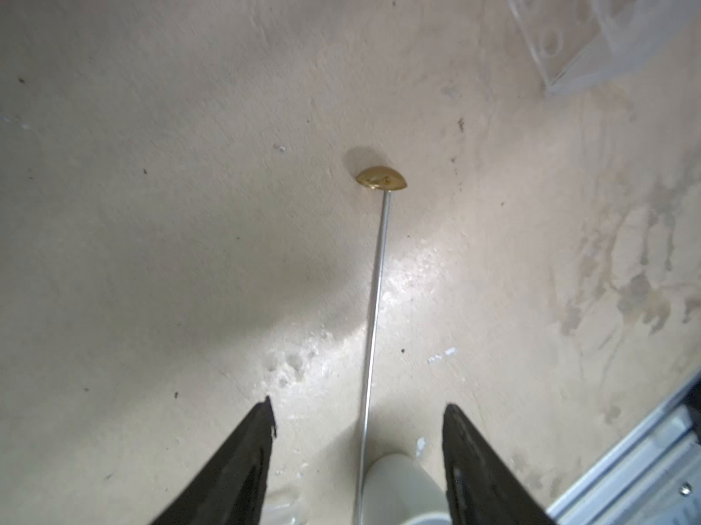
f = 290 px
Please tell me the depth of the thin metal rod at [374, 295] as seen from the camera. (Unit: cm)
Approximately 13.2cm.
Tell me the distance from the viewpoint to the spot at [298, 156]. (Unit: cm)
Approximately 11.2cm.
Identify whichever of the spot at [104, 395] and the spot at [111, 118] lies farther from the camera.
The spot at [104, 395].
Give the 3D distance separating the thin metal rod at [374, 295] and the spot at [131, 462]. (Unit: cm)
Approximately 11.9cm.
